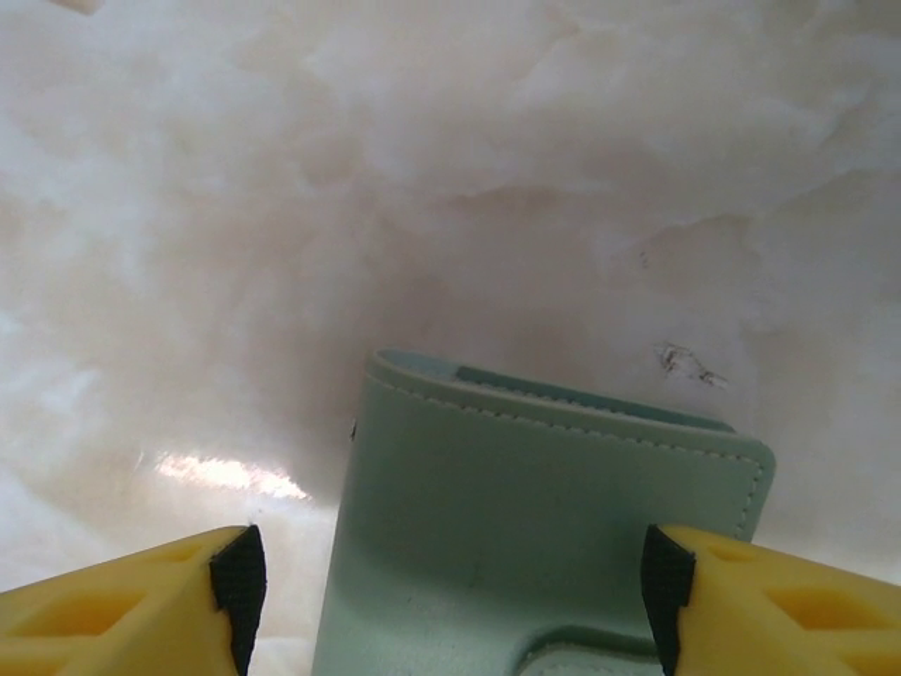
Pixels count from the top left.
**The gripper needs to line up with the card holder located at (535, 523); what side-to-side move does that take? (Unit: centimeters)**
1.4 centimeters to the right.

